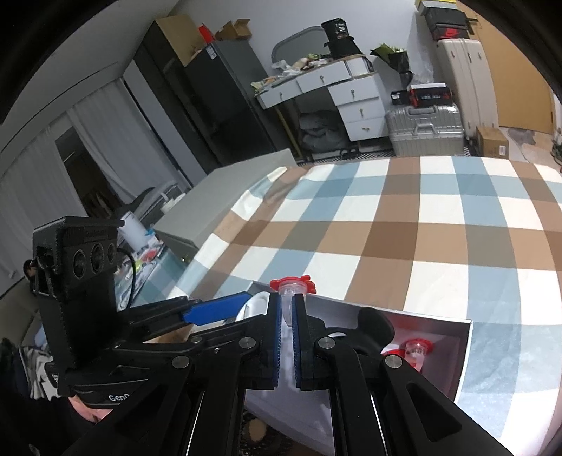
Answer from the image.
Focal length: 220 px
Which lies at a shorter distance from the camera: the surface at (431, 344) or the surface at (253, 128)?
the surface at (431, 344)

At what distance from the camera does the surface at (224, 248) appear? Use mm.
about 403 mm

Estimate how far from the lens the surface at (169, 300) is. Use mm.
about 177 mm

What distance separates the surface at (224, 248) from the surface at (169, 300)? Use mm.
about 230 mm

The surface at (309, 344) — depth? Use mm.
about 79 mm

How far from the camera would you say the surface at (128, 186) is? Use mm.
about 2432 mm

